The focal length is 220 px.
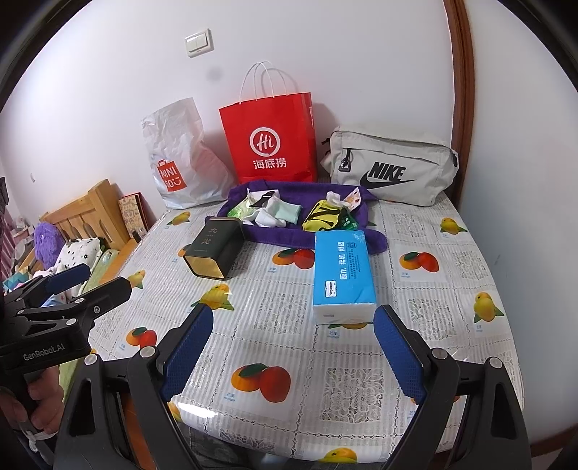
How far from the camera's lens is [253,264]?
43.4cm

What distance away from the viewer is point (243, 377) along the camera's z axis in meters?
0.267

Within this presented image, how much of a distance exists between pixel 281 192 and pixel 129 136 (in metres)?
0.709

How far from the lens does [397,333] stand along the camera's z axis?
0.279 feet

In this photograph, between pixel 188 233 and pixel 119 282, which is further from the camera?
pixel 188 233

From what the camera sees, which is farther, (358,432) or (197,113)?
(197,113)

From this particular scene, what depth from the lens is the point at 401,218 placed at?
1.580ft

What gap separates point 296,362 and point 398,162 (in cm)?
49.2

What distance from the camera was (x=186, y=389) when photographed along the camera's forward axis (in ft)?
0.823

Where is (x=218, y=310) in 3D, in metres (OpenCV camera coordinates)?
(-0.130, 0.110, 0.358)

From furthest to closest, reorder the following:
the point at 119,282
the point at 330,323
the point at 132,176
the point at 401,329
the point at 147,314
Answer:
the point at 132,176 → the point at 147,314 → the point at 330,323 → the point at 119,282 → the point at 401,329

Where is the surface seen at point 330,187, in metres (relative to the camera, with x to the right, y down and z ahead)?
(0.096, -0.153, 0.567)

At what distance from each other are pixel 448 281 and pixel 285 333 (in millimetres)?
305

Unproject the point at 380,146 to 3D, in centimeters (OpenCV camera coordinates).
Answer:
(21.9, -25.0, 49.0)

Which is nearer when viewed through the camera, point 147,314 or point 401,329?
point 401,329

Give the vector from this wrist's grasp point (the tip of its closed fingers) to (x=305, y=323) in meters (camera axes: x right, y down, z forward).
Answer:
(0.016, 0.081, 0.194)

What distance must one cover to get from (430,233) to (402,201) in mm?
131

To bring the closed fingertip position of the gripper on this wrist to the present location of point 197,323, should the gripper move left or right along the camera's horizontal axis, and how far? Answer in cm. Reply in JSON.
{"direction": "left", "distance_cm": 4.6}

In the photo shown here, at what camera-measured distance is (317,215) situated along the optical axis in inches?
18.72

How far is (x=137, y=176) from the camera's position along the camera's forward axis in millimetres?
772

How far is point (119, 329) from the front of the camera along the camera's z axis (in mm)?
330

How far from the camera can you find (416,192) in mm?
494

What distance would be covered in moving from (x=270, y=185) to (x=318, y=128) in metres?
0.236

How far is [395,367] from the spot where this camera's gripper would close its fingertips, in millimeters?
68

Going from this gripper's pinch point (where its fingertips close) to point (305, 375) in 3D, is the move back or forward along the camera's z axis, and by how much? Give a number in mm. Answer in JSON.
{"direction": "forward", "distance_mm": 133}

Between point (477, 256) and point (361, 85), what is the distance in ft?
1.805

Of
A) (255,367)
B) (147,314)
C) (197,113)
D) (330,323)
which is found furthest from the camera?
(197,113)
